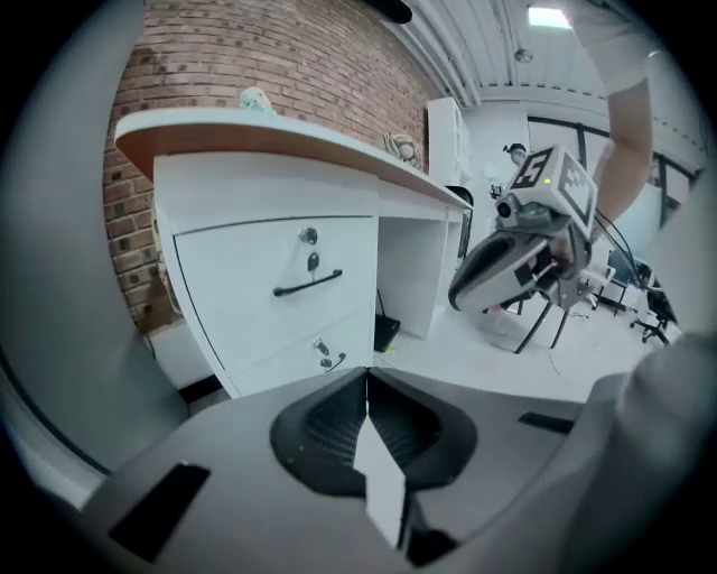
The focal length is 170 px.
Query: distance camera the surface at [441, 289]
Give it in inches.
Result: About 42.0 in
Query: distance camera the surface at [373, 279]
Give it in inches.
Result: About 14.2 in
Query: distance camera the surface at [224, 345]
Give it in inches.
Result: About 6.5 in
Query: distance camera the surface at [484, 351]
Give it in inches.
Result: About 31.9 in
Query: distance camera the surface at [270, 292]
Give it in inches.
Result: About 7.8 in
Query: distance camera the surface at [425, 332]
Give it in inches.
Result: About 35.3 in
